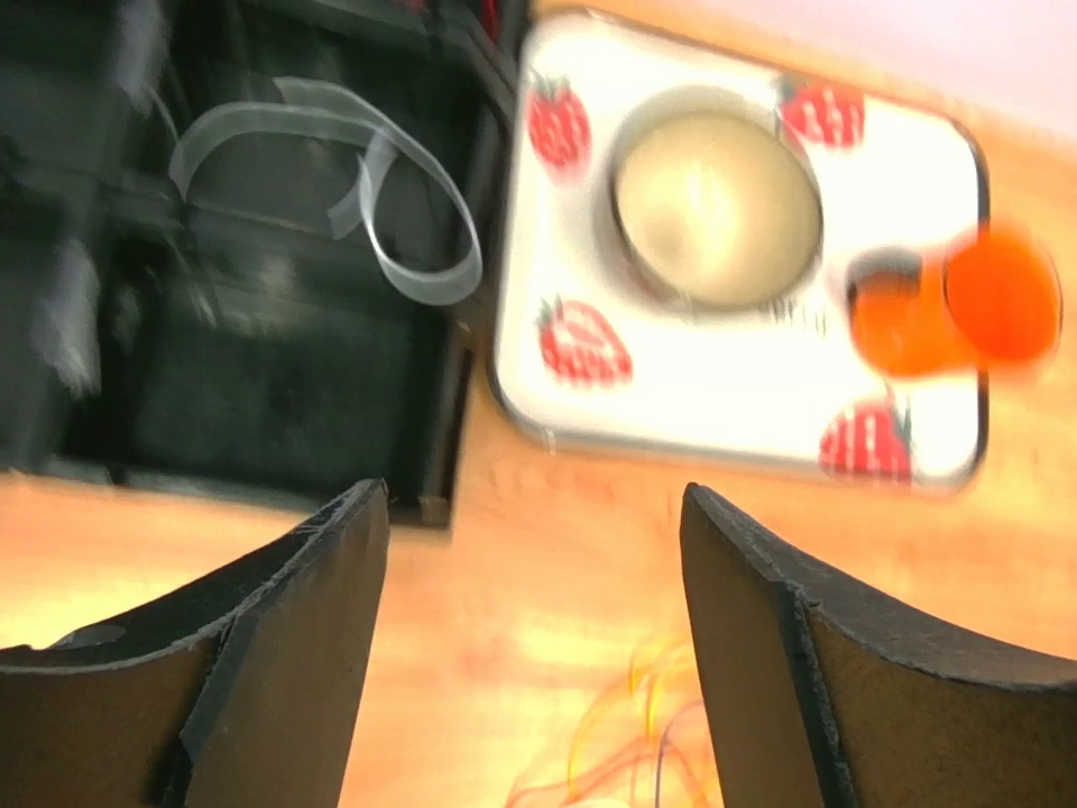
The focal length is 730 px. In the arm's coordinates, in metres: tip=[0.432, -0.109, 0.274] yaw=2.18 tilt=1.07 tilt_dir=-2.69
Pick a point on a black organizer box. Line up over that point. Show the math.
Black organizer box: pixel (285, 374)
Going straight down, the gripper lands at: (398, 521)
Offset right in the picture: about -0.063 m
Offset up in the picture: about 0.076 m
Picture right, in the arm's axes = (cos(yaw), sin(yaw)) = (cos(2.18), sin(2.18)) = (-0.572, 0.820)
Picture up, in the arm's axes = (-sin(yaw), cos(yaw)) = (-0.820, -0.572)
Move = offset right * picture right + offset up * picture up = -0.063 * (-0.572, 0.820) + 0.076 * (-0.820, -0.572) = (-0.026, -0.095) m
Target = tip + move = (0.432, -0.109) + (-0.026, -0.095) = (0.406, -0.204) m
Distance to move = sqrt((-0.026)^2 + (-0.095)^2) = 0.098 m
Lined up before moving (within 0.02 m)? 0.098 >= 0.02, so no
